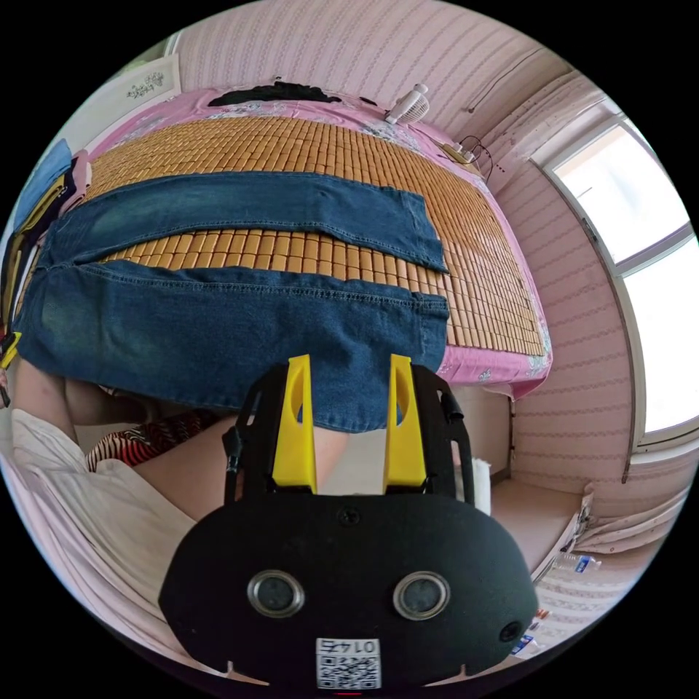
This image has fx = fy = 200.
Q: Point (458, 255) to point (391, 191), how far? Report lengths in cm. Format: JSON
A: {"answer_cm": 24.3}
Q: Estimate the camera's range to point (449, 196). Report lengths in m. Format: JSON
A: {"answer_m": 0.556}
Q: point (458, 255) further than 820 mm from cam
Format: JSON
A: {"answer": false}
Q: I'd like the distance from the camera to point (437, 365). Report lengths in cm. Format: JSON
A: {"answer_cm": 35.4}
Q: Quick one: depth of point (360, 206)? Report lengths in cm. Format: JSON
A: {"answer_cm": 38.0}
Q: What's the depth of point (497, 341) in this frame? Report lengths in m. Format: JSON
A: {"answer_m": 0.435}
